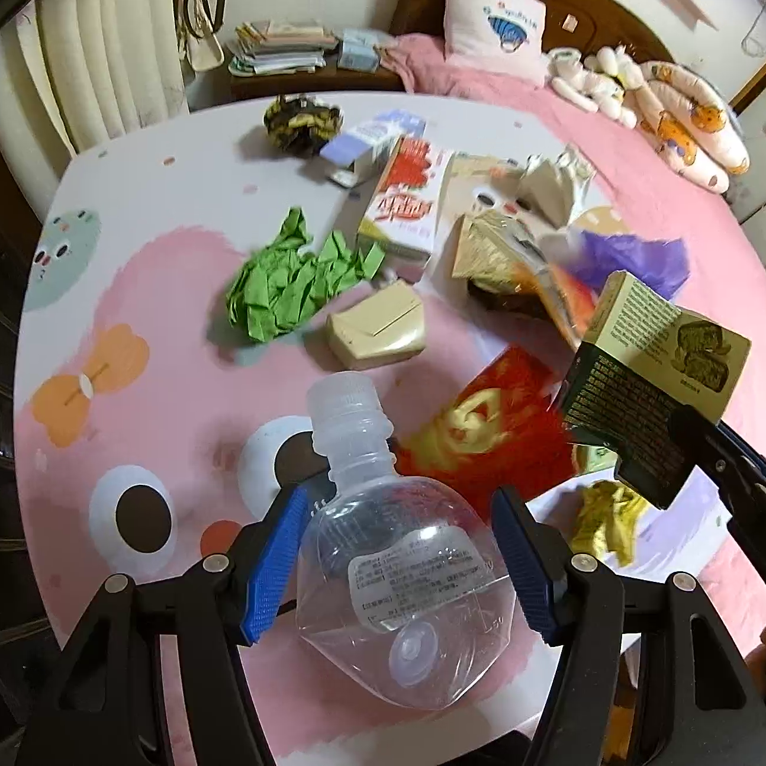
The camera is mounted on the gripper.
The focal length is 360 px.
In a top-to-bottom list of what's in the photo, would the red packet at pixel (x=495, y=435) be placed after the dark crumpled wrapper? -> yes
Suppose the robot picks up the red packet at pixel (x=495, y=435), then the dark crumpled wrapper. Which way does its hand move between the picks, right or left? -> left
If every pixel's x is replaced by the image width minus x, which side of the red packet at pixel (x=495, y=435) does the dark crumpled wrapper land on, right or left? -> right
